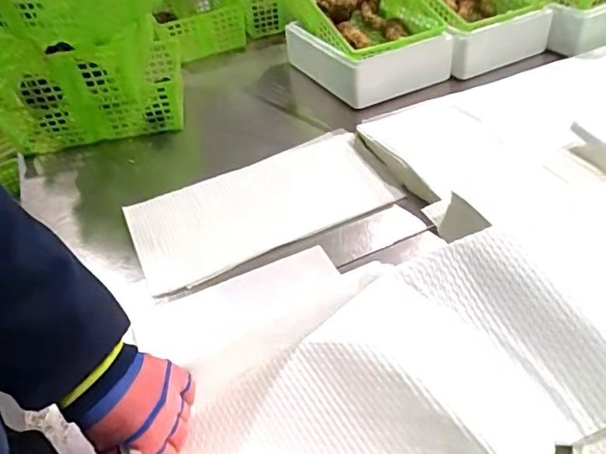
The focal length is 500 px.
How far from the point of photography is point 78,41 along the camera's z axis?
784mm

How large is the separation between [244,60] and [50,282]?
866 millimetres

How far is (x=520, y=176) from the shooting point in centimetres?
97.9

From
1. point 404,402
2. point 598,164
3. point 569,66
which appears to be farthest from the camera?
point 569,66

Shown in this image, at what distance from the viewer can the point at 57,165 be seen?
0.93m

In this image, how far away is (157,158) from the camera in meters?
0.95

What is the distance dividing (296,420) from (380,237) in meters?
0.31

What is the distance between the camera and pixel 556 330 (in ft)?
1.41

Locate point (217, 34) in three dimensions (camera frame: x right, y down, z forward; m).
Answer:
(-0.197, -0.445, 1.160)

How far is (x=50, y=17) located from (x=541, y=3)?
86.0 cm

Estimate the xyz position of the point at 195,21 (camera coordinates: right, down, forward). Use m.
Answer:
(-0.238, -0.455, 1.109)

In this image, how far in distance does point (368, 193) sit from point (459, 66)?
1.196ft

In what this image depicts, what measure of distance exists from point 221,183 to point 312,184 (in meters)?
0.15

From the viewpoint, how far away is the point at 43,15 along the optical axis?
30.51 inches

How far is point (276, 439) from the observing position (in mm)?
451

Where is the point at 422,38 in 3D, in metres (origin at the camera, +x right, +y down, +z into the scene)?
(0.217, -0.343, 0.912)

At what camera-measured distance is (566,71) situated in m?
0.89

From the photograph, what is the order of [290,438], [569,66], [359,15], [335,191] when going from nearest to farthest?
[290,438]
[335,191]
[569,66]
[359,15]

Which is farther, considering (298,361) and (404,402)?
(298,361)

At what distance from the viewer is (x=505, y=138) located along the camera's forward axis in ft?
3.16

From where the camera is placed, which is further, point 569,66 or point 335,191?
point 569,66

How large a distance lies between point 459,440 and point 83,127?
2.764 feet

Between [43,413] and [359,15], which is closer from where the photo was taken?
[43,413]
